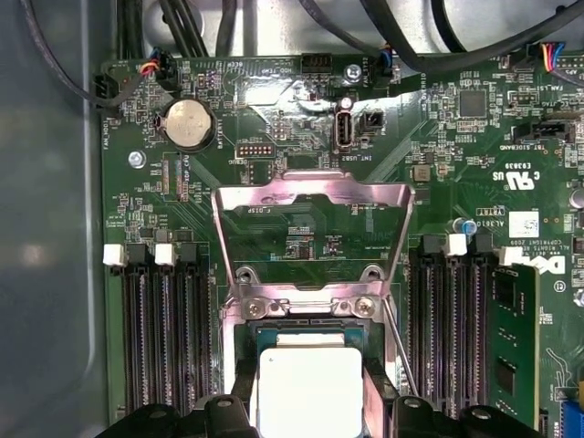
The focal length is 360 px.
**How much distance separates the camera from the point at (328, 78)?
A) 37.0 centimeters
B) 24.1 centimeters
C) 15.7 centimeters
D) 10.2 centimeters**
C) 15.7 centimeters

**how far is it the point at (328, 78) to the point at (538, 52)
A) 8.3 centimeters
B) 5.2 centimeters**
A) 8.3 centimeters

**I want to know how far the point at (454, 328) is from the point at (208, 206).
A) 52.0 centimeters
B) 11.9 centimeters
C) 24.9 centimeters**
B) 11.9 centimeters

